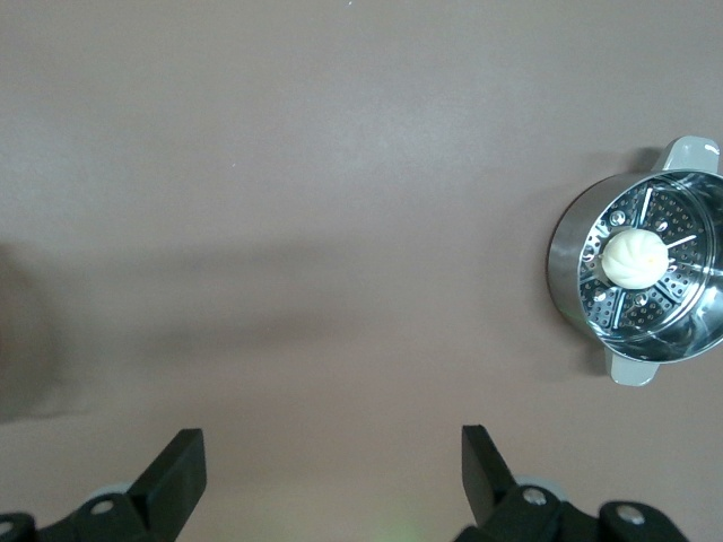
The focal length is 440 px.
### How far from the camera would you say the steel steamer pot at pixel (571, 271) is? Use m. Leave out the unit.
0.533

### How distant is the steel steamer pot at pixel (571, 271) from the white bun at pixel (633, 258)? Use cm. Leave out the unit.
9.1

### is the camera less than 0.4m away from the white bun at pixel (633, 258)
No

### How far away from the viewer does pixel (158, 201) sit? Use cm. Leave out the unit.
54.3

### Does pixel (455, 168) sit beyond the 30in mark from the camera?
No

